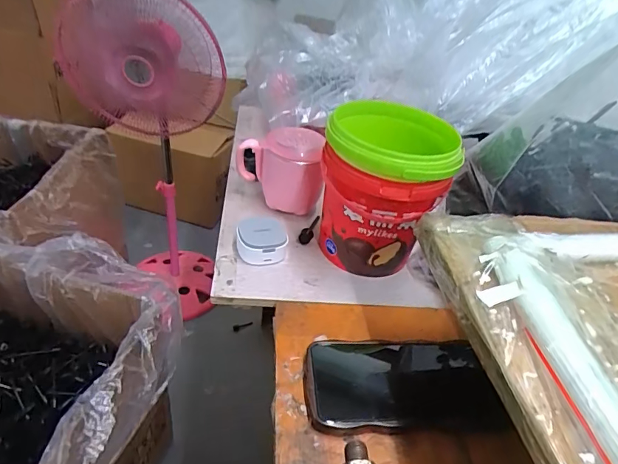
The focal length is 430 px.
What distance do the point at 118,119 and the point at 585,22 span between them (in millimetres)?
945

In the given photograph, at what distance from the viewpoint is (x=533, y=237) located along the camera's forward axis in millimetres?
310

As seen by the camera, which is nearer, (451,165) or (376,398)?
(376,398)

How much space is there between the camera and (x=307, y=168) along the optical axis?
50.6cm

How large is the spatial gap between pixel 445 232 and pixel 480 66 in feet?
0.92

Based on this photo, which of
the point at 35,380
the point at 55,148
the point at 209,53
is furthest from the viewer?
the point at 55,148

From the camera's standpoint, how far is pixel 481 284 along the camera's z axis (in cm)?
27.7

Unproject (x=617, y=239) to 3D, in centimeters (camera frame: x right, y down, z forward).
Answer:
(22.9, 0.6, 32.1)

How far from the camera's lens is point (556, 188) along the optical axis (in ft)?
1.26

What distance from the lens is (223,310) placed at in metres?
1.31

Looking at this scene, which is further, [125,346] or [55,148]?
[55,148]

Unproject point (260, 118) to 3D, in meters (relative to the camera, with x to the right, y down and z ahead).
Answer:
(-0.086, -0.201, 0.768)

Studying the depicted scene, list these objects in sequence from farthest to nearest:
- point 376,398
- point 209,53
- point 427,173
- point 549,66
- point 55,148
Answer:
point 55,148 → point 209,53 → point 549,66 → point 427,173 → point 376,398

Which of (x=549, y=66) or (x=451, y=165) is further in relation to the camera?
(x=549, y=66)

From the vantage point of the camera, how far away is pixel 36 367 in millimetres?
777

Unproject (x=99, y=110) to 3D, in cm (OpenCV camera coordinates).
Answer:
(-50.4, -29.2, 104.2)

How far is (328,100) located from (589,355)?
0.45 m

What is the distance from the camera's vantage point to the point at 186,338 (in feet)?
4.12

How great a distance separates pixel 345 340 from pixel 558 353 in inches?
7.60

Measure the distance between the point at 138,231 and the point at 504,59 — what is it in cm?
139.8

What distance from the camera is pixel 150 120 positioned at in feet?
3.27

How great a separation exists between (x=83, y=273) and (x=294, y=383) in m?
0.60

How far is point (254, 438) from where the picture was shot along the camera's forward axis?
1125 mm
